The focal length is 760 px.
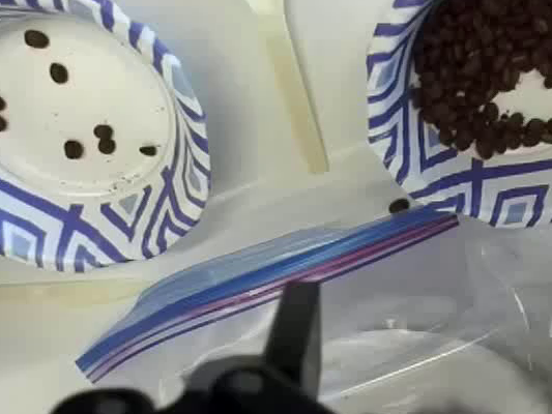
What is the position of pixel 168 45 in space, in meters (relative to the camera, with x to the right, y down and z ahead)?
(-0.050, -0.077, 0.375)

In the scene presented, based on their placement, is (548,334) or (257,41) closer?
(257,41)

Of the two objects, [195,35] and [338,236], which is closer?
[195,35]

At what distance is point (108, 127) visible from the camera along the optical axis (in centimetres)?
38.9

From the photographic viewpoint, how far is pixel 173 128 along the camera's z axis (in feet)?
1.247

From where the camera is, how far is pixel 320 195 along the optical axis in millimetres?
413

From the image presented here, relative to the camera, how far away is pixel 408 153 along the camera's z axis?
363 mm

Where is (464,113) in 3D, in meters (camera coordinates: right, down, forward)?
(0.095, -0.047, 0.375)

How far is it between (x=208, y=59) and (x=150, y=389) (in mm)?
187

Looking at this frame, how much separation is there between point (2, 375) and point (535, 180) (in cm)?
35.4

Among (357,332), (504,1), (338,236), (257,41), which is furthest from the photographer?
(357,332)

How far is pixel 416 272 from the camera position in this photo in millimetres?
406

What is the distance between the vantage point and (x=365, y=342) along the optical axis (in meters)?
0.429

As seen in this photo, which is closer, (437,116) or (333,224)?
(437,116)

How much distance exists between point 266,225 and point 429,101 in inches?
4.56

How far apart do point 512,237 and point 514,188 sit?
0.053m

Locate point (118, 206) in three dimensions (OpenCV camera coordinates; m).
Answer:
(-0.079, 0.000, 0.401)

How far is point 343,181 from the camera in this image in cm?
40.9

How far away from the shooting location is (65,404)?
11.2 centimetres

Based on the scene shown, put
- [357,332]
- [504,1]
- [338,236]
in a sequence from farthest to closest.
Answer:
[357,332]
[338,236]
[504,1]

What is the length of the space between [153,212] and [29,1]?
113 mm

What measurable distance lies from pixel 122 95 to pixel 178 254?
0.100 meters

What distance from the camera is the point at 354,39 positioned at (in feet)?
1.198
